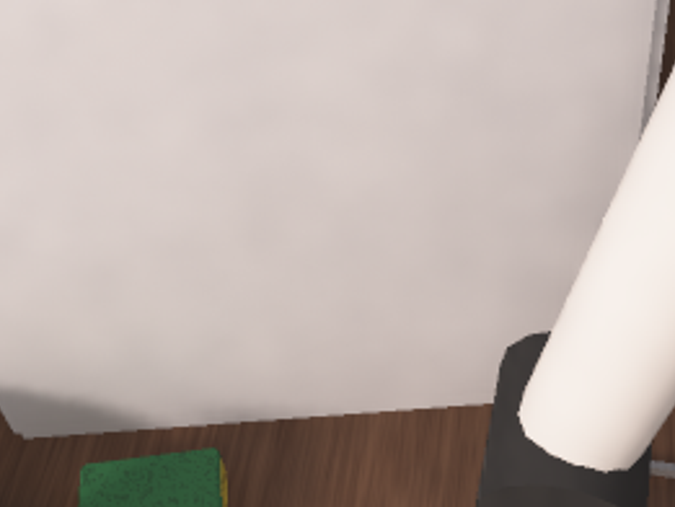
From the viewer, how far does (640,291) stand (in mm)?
339

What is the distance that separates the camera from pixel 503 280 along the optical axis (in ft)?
1.880

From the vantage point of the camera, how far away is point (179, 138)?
49.2 centimetres

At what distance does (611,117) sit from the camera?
49.0 cm

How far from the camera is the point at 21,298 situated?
57.4 cm

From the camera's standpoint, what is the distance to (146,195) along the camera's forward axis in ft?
1.703
